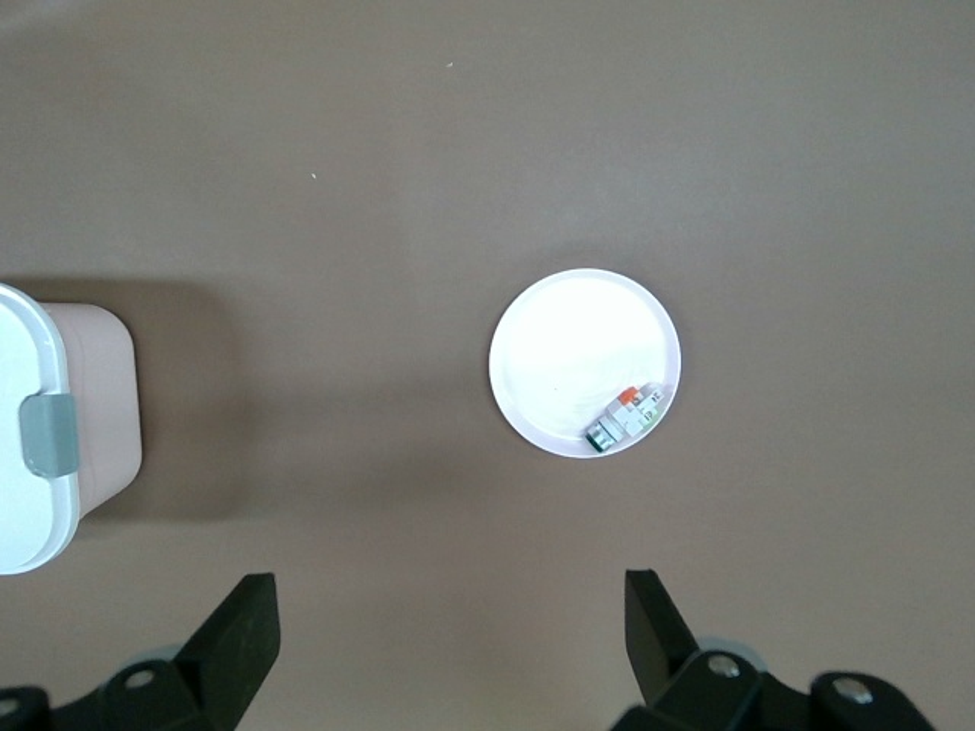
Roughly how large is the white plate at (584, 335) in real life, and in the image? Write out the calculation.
Real size ≈ 18.4 cm
Edges: (489, 363), (680, 363)
Apparent size = 680 − 489 = 191 px
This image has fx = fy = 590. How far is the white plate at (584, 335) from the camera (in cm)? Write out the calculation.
Distance from the camera = focal length × real size / apparent size = 590 × 18.4 / 191 = 56.8 cm
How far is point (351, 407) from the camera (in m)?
0.599
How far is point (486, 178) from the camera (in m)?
0.563
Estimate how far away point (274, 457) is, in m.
0.609
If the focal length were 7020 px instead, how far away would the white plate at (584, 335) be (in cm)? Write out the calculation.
Distance from the camera = focal length × real size / apparent size = 7020 × 18.4 / 191 = 676.3 cm
